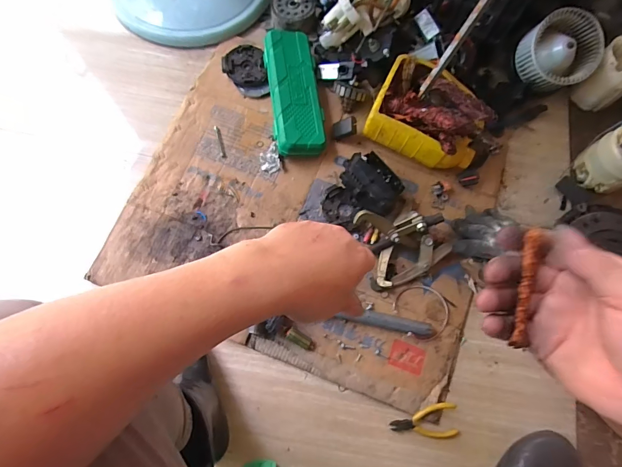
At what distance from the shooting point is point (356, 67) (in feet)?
2.637

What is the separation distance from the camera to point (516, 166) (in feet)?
2.663

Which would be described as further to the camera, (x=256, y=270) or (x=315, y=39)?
(x=315, y=39)

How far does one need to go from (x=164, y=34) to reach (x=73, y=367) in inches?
33.26

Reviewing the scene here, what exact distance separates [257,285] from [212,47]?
832mm

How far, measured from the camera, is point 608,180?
770mm

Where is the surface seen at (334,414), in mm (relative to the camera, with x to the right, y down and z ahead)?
(40, 315, 654)

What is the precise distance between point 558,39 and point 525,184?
30.1 centimetres

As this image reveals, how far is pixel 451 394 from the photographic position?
67.7cm

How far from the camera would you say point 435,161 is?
758mm

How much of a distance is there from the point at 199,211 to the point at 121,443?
1.786 ft

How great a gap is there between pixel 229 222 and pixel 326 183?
8.41 inches

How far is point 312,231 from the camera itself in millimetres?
295

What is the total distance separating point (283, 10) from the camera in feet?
2.818

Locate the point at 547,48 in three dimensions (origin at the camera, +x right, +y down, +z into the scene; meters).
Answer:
(0.501, -0.392, 0.794)

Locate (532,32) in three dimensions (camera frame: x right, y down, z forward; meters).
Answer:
(0.469, -0.425, 0.792)

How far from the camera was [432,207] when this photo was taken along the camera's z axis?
0.778 m

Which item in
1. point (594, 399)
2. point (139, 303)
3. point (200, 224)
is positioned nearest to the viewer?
point (139, 303)

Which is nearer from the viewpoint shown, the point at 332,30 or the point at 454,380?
the point at 454,380

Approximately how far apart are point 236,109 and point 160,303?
0.692 m

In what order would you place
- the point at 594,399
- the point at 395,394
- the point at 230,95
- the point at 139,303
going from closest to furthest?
the point at 139,303, the point at 594,399, the point at 395,394, the point at 230,95

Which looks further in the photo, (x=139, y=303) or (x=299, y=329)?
(x=299, y=329)

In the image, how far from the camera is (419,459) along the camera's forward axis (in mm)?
638
